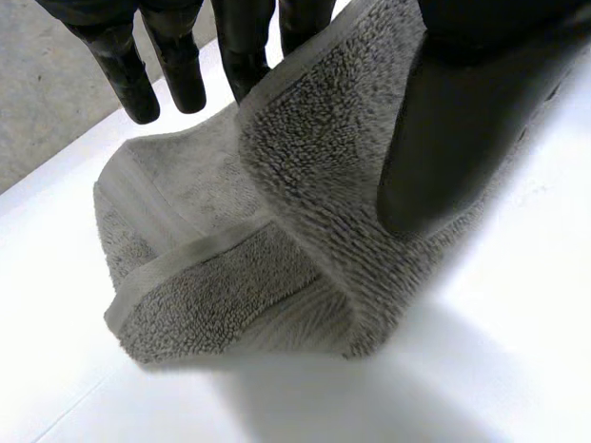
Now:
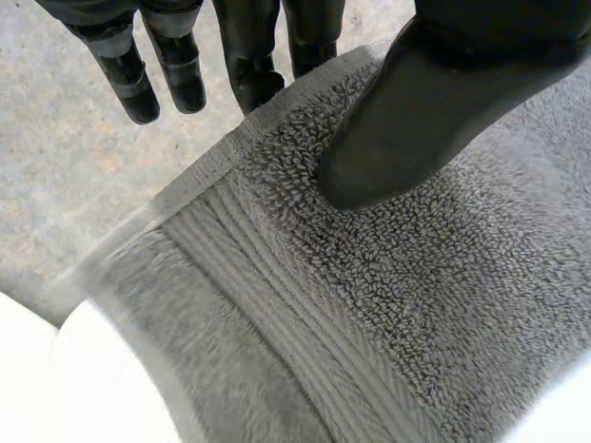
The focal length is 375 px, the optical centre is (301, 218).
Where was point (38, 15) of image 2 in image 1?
out of view
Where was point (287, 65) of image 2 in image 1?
hidden
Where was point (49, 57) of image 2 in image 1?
out of view
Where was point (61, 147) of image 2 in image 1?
out of view
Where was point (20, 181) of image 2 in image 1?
out of view
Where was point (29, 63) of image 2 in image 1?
out of view
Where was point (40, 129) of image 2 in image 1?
out of view
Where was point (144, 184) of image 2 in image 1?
out of view
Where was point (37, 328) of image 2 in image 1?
out of view
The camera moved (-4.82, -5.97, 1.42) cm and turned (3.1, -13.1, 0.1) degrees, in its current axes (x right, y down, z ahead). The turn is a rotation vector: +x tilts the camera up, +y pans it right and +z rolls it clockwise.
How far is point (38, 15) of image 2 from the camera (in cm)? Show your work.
In image 1: out of view, so can't triangulate
Depth ≈ 51.8 cm
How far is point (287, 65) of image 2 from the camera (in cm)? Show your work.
In image 1: hidden, so can't triangulate
Depth ≈ 69.1 cm
